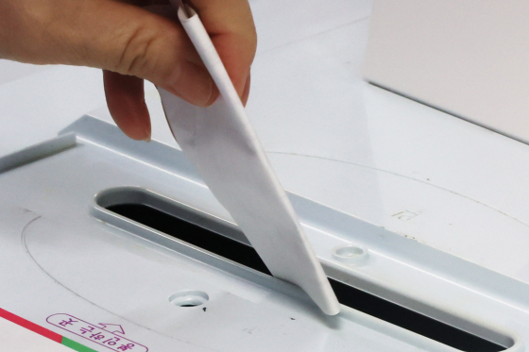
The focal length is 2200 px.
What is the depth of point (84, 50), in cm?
65.6
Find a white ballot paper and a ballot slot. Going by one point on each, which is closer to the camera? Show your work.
White ballot paper: at (244, 173), depth ~ 63.8 cm
Ballot slot: at (251, 259), depth ~ 70.7 cm
Comparison: 63.8 < 70.7
Closer to the camera: white ballot paper
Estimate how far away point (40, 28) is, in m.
0.659
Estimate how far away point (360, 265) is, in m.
0.682
